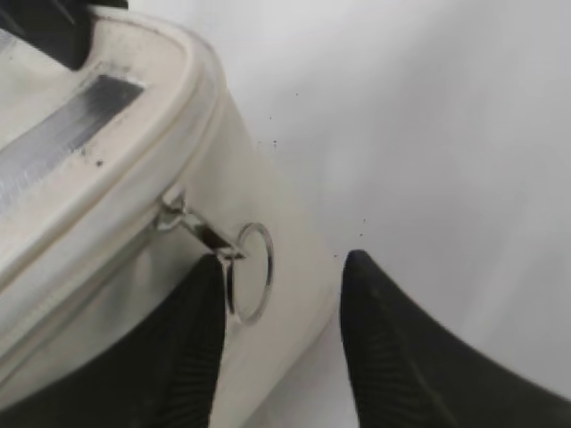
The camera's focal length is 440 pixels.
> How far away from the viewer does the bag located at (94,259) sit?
9.0cm
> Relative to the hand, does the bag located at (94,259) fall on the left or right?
Left
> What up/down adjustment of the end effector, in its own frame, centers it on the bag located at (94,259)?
2.5cm up
